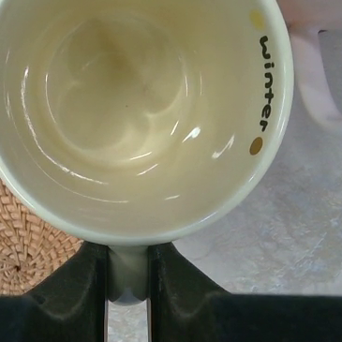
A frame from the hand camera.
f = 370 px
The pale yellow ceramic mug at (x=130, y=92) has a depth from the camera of 183 mm.
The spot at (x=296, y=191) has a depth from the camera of 228 mm.
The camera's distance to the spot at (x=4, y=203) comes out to 190 mm.
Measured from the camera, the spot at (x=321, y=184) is 230 mm away.
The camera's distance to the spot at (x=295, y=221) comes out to 234 mm.
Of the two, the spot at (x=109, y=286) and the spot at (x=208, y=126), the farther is the spot at (x=208, y=126).
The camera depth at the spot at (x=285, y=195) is 227 mm.
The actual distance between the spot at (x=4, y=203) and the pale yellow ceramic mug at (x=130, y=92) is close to 90 mm.
